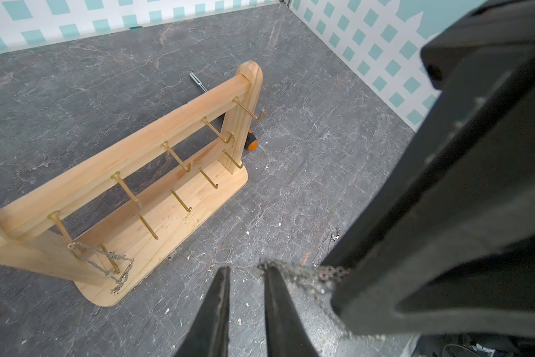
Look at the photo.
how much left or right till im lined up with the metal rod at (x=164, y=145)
Left by 0.07 m.
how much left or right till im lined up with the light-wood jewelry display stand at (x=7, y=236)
Left by 0.13 m.
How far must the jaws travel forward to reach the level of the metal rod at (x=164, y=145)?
About 0.10 m.
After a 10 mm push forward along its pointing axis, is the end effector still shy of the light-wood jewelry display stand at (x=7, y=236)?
Yes.
